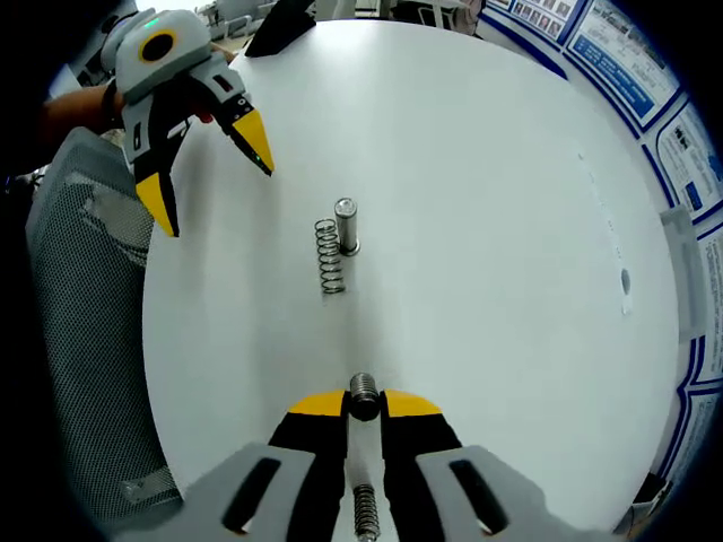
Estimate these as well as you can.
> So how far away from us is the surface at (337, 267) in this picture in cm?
approximately 16.9 centimetres
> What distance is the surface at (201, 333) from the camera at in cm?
approximately 15.3 centimetres
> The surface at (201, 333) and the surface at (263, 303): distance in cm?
approximately 6.2 centimetres
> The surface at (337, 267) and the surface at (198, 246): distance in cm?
approximately 12.6 centimetres
